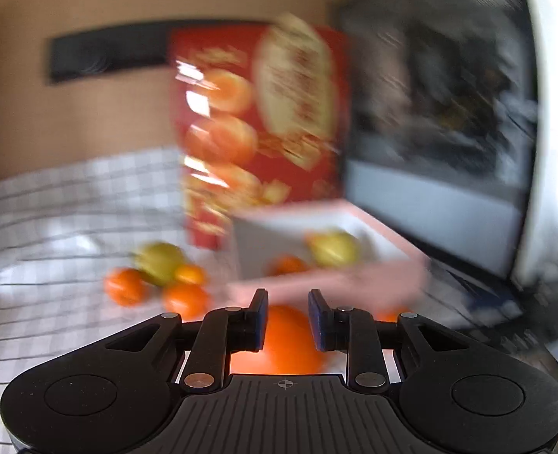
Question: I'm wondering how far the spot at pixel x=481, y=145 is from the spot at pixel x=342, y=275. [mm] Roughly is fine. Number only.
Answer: 260

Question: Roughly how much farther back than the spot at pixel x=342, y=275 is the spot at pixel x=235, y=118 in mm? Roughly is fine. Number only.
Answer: 133

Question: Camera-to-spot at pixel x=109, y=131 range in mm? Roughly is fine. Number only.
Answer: 401

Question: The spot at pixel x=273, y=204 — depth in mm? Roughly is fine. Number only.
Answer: 432

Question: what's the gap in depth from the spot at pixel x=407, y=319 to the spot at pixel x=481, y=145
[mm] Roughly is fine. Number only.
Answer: 212

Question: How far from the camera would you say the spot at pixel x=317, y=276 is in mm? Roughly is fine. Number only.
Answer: 251

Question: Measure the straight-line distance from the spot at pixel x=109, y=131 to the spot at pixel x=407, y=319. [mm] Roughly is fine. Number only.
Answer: 485

